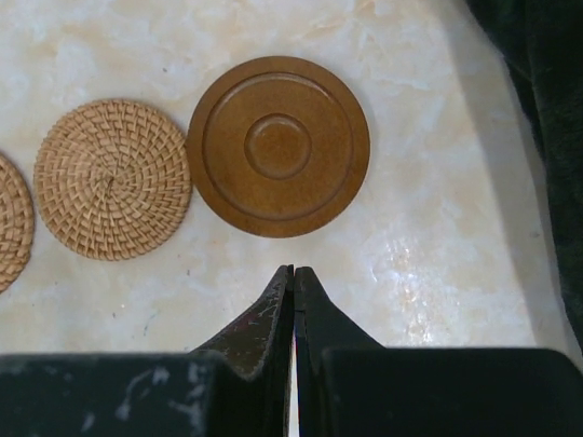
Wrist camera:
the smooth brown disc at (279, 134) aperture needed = 0.11 m
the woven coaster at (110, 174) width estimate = 0.09 m
